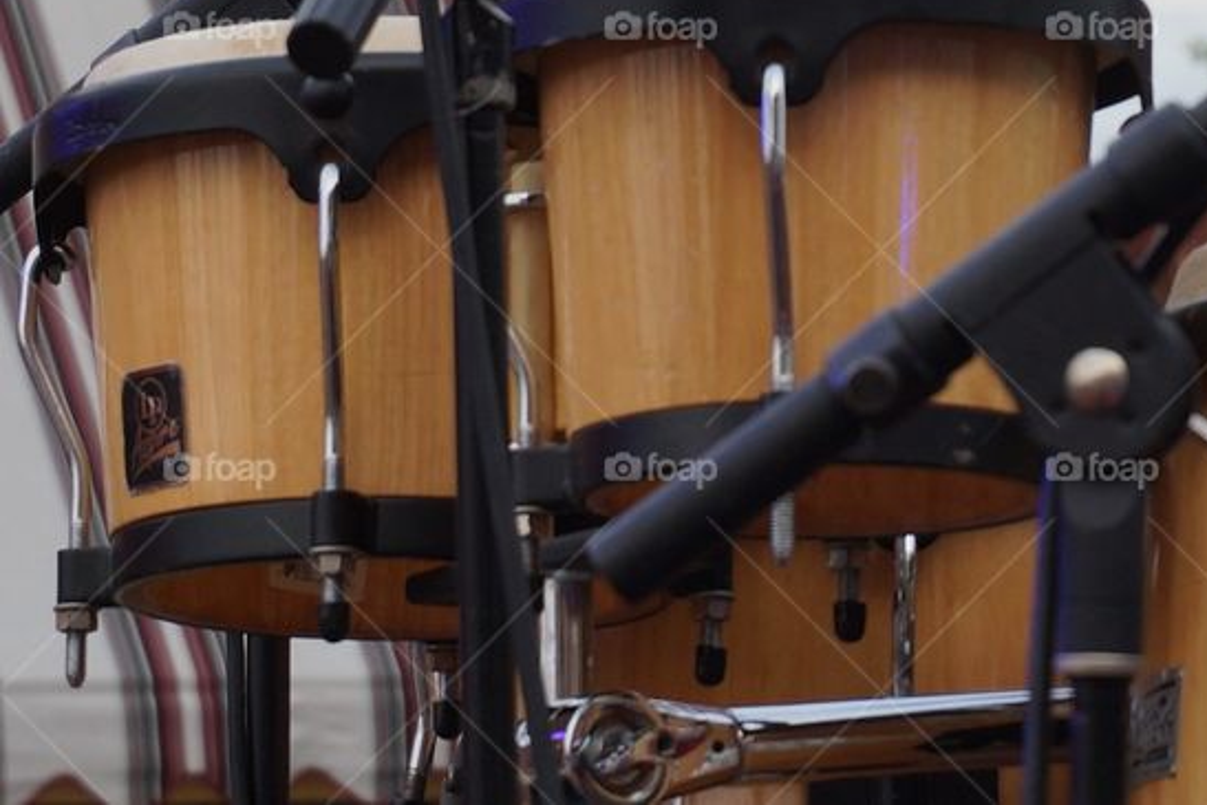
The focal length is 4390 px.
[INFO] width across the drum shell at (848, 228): 0.19 m
